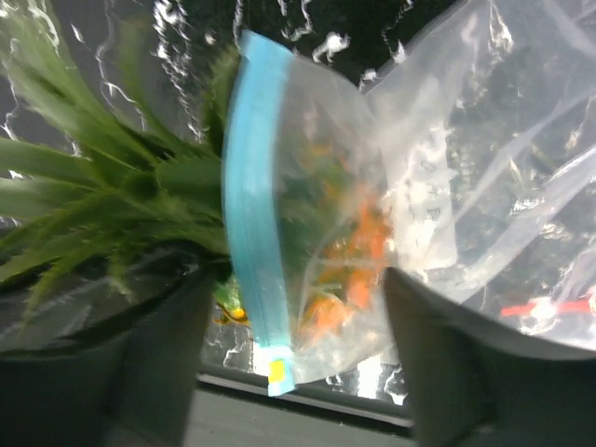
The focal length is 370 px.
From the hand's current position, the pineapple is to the left.
